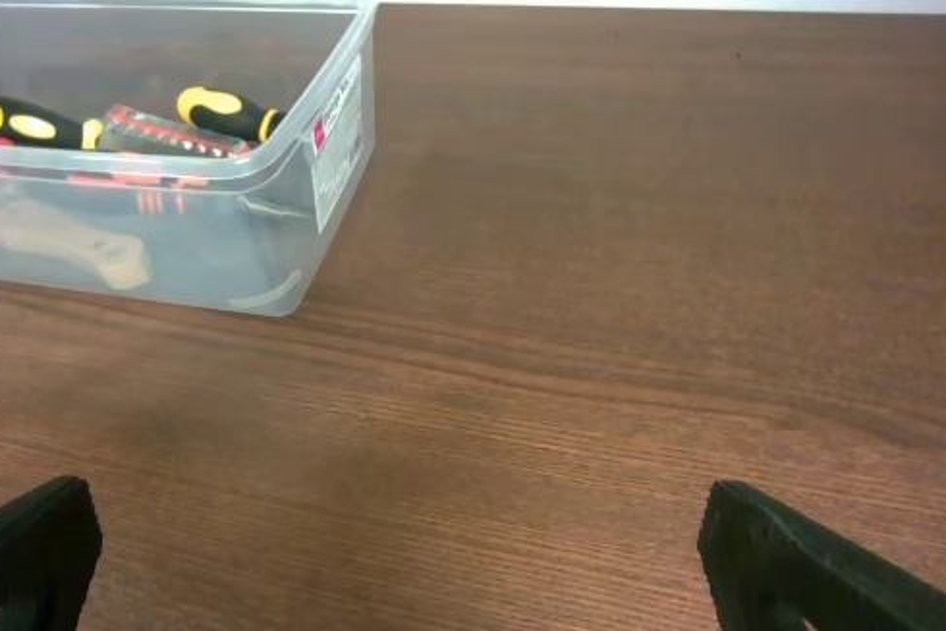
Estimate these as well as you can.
<question>How does the arm need to move the fingertips, in the gripper frame, to reach the white label near (336, 128) (centimetres)?</question>
<answer>3.2 left, 1.1 up, 24.1 forward</answer>
